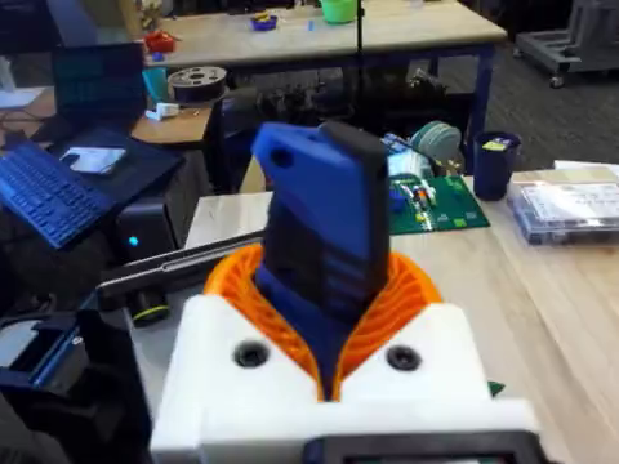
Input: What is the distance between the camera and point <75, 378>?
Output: 34 cm or so.
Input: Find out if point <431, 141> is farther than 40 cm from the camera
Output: Yes.
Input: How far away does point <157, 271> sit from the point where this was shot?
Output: The camera is 25 cm from point <157, 271>.
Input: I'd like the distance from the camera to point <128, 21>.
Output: The camera is 207 cm from point <128, 21>.
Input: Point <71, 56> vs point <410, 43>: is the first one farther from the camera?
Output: No.
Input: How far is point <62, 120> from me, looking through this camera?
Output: The camera is 149 cm from point <62, 120>.
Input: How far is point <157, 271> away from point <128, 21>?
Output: Roughly 218 cm in a straight line.
